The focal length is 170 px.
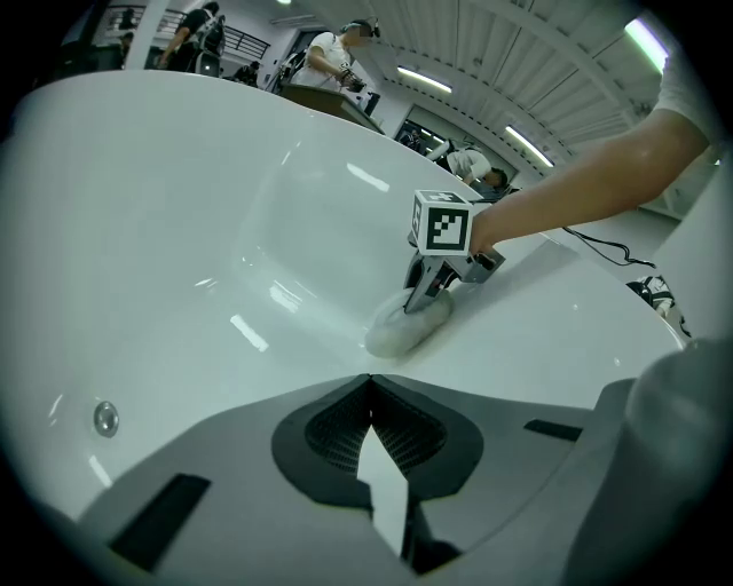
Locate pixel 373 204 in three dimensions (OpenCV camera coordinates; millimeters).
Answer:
(16, -236, 430)

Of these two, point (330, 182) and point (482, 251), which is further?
point (330, 182)

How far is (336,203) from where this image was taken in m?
0.448

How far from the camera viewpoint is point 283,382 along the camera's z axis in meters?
0.333

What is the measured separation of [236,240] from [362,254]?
348 millimetres

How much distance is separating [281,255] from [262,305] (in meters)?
0.179

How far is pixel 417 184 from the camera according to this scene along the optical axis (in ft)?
1.282

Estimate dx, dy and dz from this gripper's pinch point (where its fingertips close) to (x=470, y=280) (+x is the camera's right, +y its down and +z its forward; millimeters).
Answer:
(155, -73, 142)

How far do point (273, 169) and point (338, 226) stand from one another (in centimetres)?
24.4

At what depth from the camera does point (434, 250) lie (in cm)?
20.6

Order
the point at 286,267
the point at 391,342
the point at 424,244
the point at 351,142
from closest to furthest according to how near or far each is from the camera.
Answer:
the point at 424,244 < the point at 391,342 < the point at 351,142 < the point at 286,267

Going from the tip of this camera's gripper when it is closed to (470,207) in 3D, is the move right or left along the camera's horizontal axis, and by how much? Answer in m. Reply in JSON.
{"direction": "right", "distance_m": 0.116}

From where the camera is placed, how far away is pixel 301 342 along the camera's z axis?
1.369 ft

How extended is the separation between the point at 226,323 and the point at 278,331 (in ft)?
0.436

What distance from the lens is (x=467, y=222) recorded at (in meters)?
0.188

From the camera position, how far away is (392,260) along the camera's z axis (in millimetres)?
468

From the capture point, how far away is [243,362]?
0.318 meters

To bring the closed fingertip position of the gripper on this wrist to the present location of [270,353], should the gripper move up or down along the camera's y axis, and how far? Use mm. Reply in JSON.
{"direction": "down", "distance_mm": 88}

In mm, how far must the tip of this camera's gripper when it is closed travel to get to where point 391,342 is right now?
195

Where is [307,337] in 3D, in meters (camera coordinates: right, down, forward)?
(-0.159, 0.117, 0.435)

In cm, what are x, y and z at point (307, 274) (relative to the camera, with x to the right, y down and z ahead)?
(-18.9, -5.9, 52.4)

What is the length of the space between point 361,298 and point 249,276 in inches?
13.40

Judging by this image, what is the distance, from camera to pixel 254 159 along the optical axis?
315mm

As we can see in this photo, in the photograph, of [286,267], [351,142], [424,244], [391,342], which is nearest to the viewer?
[424,244]

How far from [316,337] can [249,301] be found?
0.208 meters

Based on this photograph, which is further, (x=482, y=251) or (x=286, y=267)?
(x=286, y=267)
